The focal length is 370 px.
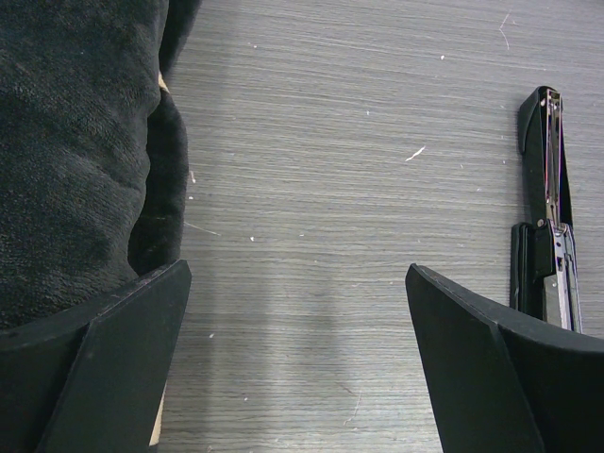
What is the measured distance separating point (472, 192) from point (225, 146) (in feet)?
0.687

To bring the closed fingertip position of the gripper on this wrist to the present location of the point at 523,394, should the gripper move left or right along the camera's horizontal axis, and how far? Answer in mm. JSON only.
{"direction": "right", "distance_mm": 46}

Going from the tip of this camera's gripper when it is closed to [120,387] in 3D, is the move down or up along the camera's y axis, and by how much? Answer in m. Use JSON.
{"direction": "down", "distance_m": 0.023}

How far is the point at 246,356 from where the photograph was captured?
241mm

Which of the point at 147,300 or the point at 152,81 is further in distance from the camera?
the point at 152,81

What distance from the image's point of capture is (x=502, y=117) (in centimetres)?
34.8

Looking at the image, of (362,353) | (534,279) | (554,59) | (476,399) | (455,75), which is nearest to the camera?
(476,399)

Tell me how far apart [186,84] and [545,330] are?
1.024 ft

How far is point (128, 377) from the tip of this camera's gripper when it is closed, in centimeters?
7.2

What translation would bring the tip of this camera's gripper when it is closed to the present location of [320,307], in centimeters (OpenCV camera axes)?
(1.5, 3.8, 11.0)

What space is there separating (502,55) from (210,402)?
1.372ft

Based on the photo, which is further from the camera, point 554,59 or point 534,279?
point 554,59

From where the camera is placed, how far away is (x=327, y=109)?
1.059 ft

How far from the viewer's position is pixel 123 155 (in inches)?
6.95

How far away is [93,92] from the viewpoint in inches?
6.23

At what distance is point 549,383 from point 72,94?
0.588 feet

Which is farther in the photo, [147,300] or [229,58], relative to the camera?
[229,58]

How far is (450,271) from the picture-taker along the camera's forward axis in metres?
0.283

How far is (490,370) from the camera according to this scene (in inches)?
3.31

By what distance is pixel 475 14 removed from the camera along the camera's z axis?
0.396 metres

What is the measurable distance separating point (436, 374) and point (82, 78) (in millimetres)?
177

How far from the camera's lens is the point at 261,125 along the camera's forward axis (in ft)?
1.010

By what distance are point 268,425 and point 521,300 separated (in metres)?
0.203

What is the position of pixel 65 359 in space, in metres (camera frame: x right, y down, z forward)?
(-0.046, 0.026, 0.071)

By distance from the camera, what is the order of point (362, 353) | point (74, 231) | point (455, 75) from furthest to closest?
point (455, 75), point (362, 353), point (74, 231)

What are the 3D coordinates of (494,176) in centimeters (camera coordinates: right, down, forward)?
(16.8, -4.5, 32.2)

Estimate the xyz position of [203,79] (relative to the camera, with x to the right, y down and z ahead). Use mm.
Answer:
(-85, -127, 316)
